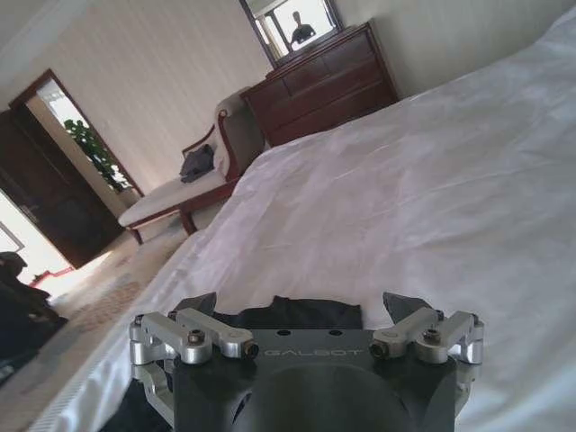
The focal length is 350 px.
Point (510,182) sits 1.9 ft from the camera.
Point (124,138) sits 13.7 ft from the camera.
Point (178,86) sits 12.0 ft from the camera.
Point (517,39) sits 8.9 ft from the camera.
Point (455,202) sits 1.9 ft from the camera.
